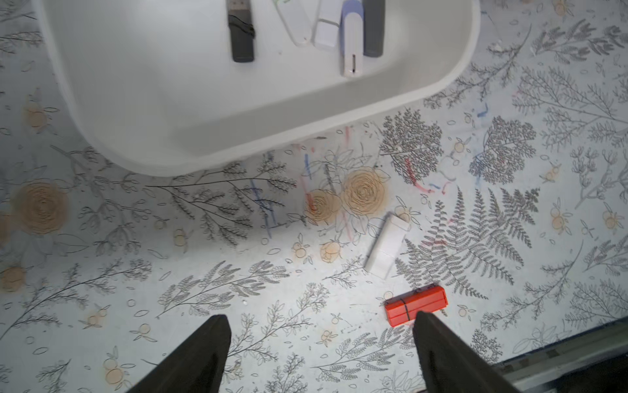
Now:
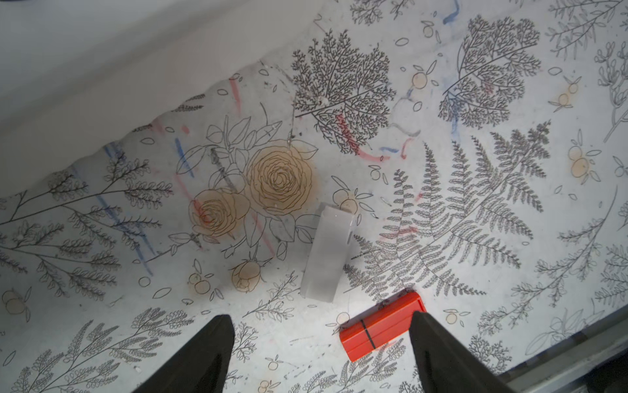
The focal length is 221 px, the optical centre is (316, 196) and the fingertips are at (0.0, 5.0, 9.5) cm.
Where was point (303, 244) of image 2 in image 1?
[370, 237]
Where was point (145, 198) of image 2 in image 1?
[278, 187]
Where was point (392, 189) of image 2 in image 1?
[433, 212]
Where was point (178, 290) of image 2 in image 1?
[284, 252]
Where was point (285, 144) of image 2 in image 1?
[371, 170]
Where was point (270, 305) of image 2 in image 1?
[342, 275]
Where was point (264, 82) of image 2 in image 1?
[365, 130]
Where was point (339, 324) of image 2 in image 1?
[385, 299]
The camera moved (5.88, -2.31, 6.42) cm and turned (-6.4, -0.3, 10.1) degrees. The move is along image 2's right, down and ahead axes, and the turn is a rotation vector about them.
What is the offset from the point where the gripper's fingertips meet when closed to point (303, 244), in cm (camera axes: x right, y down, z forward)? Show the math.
Same point in image 1: (370, 237)
Lens distortion: small
With the camera's turn undone = (370, 237) rotated by (6.4, 0.3, -10.1) degrees = (375, 202)
Disparity in x = 375 - 303 = 72 px
Pixels from centre = 375 - 316 = 59 px
Depth = (focal length · move right - pixels from centre · move ahead) / disparity = (221 · 5.88 - 59 · 6.42) / 72 = (1299.48 - 378.78) / 72 = 920.7 / 72 = 12.8 cm
Right of the camera ≈ -0.8 cm
Down from the camera ≈ 2.6 cm
Offset = (right, down, depth) - fingertips = (-0.8, 2.6, 12.8) - (0.0, 5.0, 9.5) = (-0.8, -2.4, 3.3) cm
Would closing now pinch that exact spot? no
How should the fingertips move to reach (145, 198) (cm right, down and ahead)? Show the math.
Same point in image 1: (278, 187)
Lens distortion: small
With the camera's turn undone = (278, 187) rotated by (6.4, 0.3, -10.1) degrees = (276, 169)
Disparity in x = 276 - 145 = 131 px
Pixels from centre = 276 - 316 = -40 px
Depth = (focal length · move right - pixels from centre · move ahead) / disparity = (221 · 5.88 - (-40) · 6.42) / 131 = (1299.48 - (-256.8)) / 131 = 1556.28 / 131 = 11.9 cm
Right of the camera = (x - centre x) · depth / focal length = (145 - 316) · 11.9 / 221 = -9.2 cm
Down from the camera = (y - centre y) · depth / focal length = (198 - 196) · 11.9 / 221 = 0.1 cm
Offset = (right, down, depth) - fingertips = (-9.2, 0.1, 11.9) - (0.0, 5.0, 9.5) = (-9.2, -4.9, 2.4) cm
Would closing now pinch that exact spot? no
